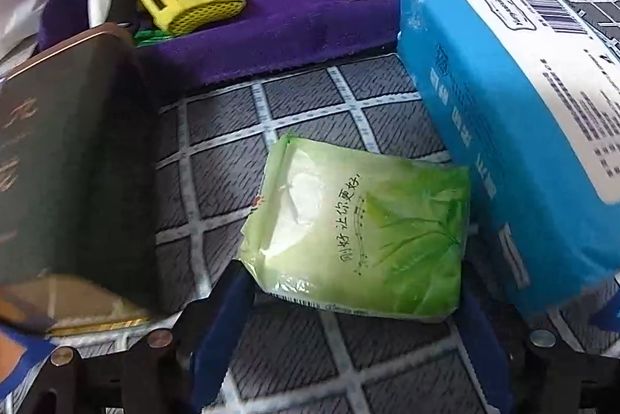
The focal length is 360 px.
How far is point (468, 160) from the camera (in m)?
0.14
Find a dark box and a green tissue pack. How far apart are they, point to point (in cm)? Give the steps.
Dark box: pixel (51, 250), depth ≈ 7.0 cm
Green tissue pack: pixel (348, 231), depth ≈ 11.0 cm
Offset across the image ≈ 7.9 cm
Depth offset = 11.0 - 7.0 = 4.0 cm
Distance = √(offset across the image² + depth offset²) = √(7.9² + 4.0²) = 8.9 cm
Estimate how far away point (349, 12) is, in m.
0.17
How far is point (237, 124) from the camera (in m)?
0.17
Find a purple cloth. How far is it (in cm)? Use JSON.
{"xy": [295, 20], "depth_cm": 16.5}
